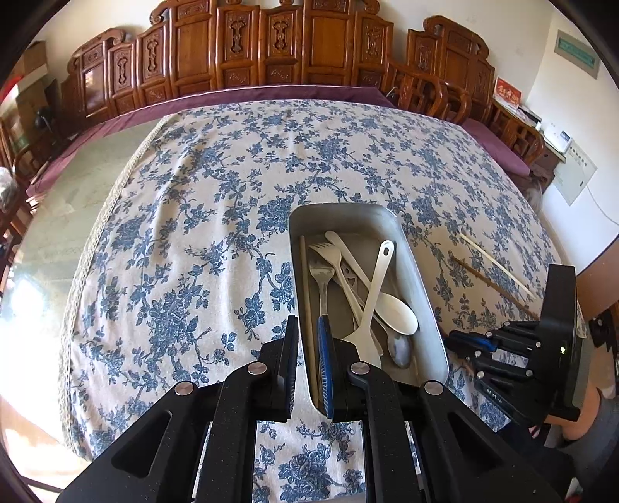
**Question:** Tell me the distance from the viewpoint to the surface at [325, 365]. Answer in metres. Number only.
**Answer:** 0.083

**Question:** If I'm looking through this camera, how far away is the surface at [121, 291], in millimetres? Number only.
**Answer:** 232

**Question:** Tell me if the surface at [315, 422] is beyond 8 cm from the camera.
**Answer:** yes

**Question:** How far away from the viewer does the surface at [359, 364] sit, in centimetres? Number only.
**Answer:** 8.0

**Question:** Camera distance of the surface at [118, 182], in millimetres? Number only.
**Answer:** 340

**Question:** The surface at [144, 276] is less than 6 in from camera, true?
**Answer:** no

